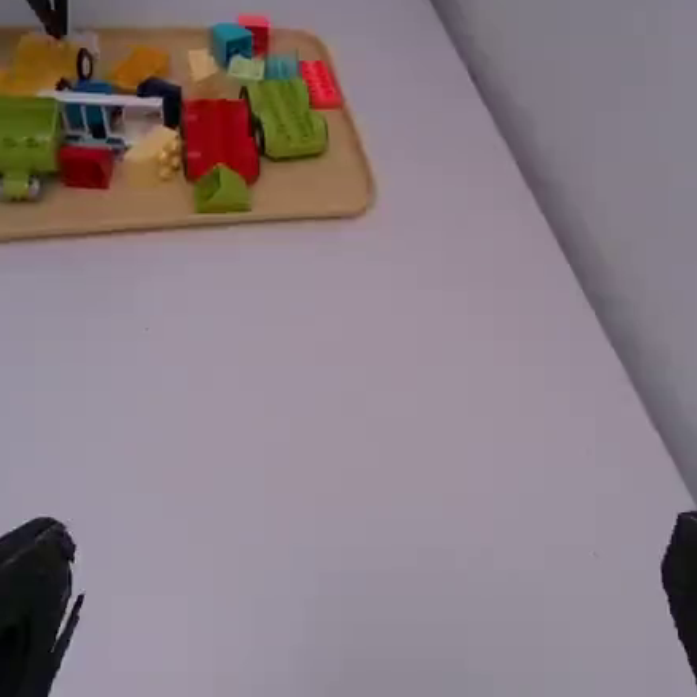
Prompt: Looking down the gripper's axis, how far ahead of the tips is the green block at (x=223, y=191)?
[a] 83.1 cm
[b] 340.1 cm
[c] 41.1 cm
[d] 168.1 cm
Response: [c] 41.1 cm

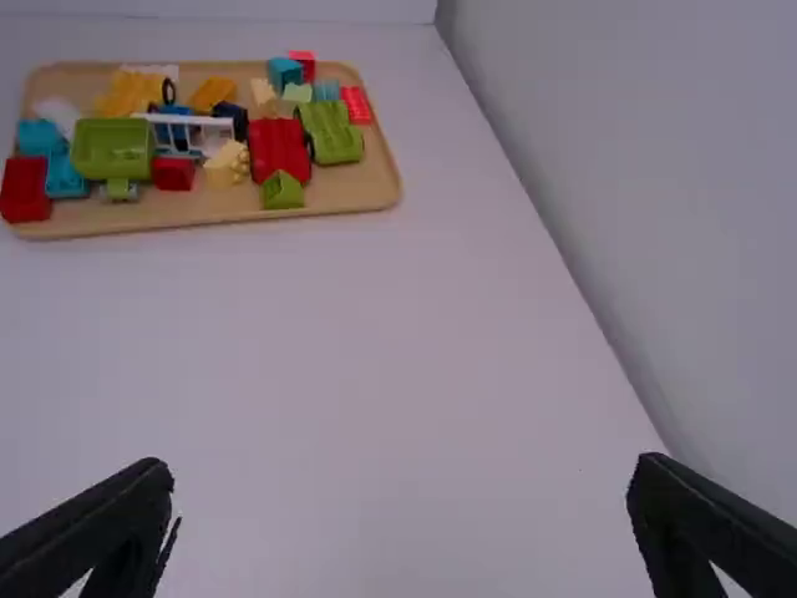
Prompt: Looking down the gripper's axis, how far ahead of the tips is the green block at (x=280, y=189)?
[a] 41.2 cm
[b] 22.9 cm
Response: [a] 41.2 cm

